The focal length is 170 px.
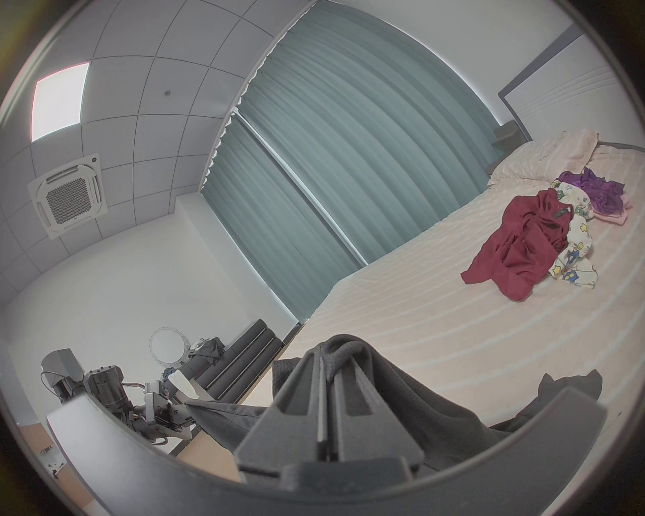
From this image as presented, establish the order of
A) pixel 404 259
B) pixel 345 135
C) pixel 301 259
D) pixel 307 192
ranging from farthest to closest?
pixel 301 259 > pixel 307 192 > pixel 345 135 > pixel 404 259

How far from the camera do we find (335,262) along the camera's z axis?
197.8 cm

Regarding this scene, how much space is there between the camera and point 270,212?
6.887 ft

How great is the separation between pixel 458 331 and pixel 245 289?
2.576 meters

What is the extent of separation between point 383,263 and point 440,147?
3.524 feet

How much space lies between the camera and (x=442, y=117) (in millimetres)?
973

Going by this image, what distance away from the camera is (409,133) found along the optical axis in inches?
45.47

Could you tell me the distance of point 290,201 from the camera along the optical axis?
1.910 metres

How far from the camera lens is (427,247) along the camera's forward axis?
89.8cm

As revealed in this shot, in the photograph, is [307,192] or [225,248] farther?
[225,248]

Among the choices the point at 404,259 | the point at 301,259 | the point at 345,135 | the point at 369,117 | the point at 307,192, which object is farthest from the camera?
the point at 301,259

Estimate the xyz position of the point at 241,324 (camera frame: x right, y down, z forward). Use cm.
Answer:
(-118.5, 98.1, 234.5)

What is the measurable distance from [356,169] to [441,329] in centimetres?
147.3

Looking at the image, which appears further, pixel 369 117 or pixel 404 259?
pixel 369 117

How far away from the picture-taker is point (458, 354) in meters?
0.296

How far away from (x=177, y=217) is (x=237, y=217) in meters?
1.205

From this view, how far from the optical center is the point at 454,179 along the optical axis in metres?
1.146

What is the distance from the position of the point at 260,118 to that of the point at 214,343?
2.708 meters

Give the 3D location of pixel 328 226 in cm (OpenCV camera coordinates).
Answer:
(7.0, -33.6, 183.2)

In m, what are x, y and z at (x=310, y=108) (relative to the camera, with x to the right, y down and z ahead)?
(-0.106, -1.456, 1.373)

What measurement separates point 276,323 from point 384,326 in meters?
2.259

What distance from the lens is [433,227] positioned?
1067mm

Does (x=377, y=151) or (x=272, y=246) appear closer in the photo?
(x=377, y=151)
